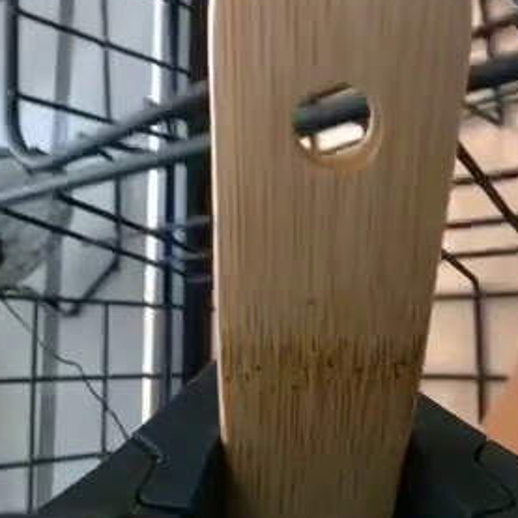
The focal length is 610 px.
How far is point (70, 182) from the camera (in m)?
0.156
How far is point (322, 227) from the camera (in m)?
0.062
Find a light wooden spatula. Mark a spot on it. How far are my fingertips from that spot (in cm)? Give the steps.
Where the fingertips would meet: at (306, 393), depth ≈ 11.0 cm
Light wooden spatula: at (335, 14), depth ≈ 5.4 cm
Forward = object depth − fingertip depth = 5.4 − 11.0 = -5.6 cm
Right of the fingertips ≈ -0.3 cm
Down from the fingertips ≈ -4.3 cm
Distance = √(forward² + right² + down²) = √((-5.6)² + (-0.3)² + (-4.3)²) = 7.1 cm
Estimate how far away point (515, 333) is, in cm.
19.8
